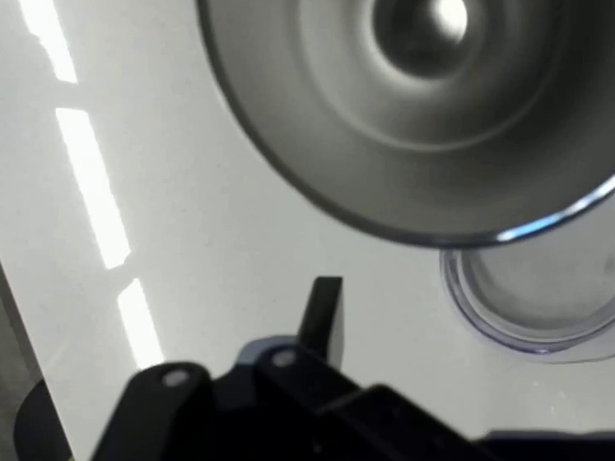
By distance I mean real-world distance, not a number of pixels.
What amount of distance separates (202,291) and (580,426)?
155 millimetres

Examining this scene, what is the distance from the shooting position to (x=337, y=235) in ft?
0.711

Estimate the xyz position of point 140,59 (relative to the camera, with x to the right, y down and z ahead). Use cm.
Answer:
(-5.4, -5.7, 20.9)

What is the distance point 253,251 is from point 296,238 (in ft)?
0.054

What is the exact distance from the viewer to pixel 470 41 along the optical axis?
0.567 ft

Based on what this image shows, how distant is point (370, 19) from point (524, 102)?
0.165 feet

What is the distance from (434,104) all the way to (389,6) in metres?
0.031

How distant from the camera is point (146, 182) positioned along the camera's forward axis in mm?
222

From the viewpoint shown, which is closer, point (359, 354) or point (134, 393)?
point (134, 393)

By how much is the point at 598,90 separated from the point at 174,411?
0.103 meters

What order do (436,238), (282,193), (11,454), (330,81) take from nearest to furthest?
(436,238) < (330,81) < (282,193) < (11,454)

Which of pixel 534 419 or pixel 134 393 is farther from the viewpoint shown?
pixel 534 419

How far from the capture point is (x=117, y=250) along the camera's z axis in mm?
231

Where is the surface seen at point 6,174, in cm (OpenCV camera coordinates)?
(-10.5, -2.0, 22.9)

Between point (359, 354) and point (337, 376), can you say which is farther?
point (359, 354)

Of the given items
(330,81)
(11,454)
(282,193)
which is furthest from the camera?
(11,454)

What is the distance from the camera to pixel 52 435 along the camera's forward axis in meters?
1.250

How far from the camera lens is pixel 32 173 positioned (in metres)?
0.227

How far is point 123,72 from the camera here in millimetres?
212

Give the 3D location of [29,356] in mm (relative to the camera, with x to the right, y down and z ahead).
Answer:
(-525, 242, 1238)

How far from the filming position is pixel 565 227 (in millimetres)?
203

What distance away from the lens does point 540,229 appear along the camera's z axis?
0.094m

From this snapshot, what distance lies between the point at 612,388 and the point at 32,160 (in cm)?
22.8
